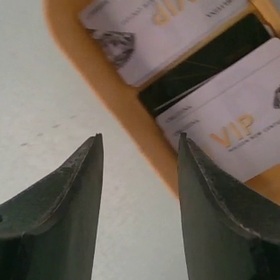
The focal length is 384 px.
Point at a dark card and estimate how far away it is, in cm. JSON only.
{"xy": [203, 64], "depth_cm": 22.6}
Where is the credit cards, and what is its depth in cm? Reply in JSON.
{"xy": [163, 3], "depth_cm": 21.9}
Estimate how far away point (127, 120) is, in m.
0.22
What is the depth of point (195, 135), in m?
0.23
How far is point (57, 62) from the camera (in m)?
0.26
